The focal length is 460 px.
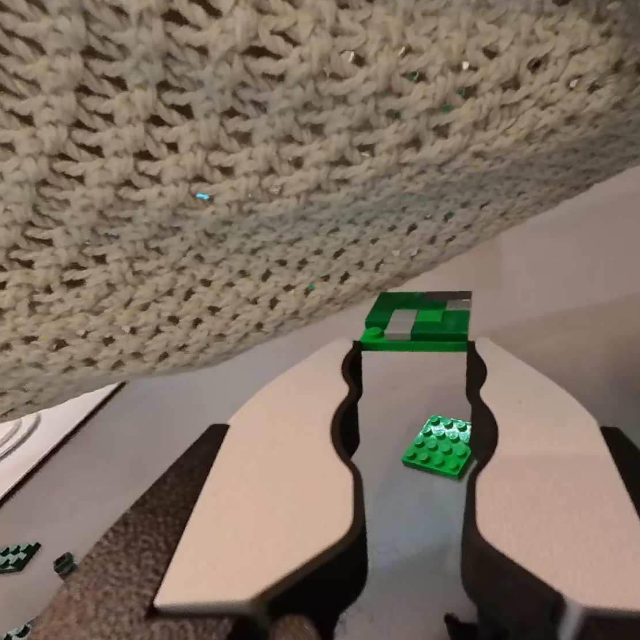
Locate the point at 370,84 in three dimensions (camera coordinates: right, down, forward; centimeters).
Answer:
(1.2, -4.5, 9.7)

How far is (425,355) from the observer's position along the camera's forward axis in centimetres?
28.9

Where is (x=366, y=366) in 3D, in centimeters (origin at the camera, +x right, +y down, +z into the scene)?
(3.5, 3.2, 30.8)

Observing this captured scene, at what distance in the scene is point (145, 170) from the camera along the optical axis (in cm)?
10.6

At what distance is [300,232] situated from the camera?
0.123 metres

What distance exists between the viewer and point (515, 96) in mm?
102

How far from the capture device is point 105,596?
66 mm

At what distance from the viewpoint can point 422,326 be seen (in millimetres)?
133

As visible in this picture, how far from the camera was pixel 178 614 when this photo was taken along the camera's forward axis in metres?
0.062

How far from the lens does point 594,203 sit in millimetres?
379

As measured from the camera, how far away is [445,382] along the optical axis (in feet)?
0.843

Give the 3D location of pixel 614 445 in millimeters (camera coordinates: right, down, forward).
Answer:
(57, 24, 77)
